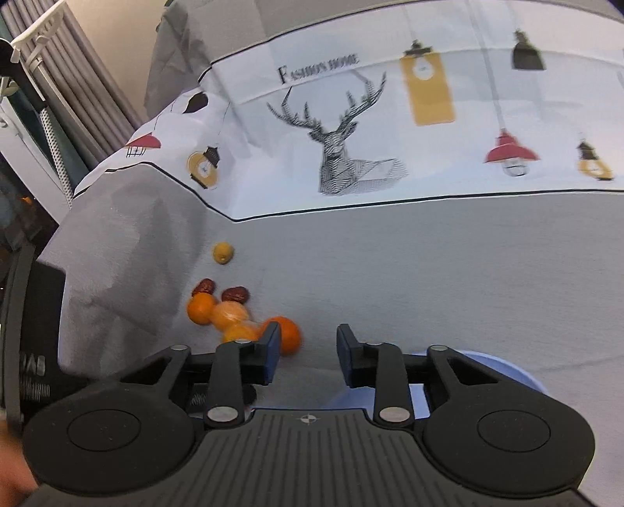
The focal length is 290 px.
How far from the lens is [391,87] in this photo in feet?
1.18

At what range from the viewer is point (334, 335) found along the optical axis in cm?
26.3

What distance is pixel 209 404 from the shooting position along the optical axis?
6.0 centimetres

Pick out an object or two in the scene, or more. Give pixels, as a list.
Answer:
- light blue bowl (495, 364)

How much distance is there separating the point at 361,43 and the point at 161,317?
0.48m

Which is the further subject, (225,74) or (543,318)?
(225,74)

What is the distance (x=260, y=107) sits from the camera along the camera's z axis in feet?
1.44

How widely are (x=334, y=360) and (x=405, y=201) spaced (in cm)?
20.7

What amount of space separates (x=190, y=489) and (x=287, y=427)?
0.081 ft

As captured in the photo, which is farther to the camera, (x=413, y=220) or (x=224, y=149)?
(x=224, y=149)

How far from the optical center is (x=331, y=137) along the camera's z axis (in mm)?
420

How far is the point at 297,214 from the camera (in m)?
0.40

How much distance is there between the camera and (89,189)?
34.5 cm

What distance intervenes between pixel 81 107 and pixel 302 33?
0.71m

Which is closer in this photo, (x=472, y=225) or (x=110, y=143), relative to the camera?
(x=472, y=225)

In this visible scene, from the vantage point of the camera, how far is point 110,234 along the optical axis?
0.29m

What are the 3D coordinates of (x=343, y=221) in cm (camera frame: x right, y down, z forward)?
(4.2, -4.8, 35.5)

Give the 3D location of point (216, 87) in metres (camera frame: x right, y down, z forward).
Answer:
(-0.167, -0.314, 0.446)
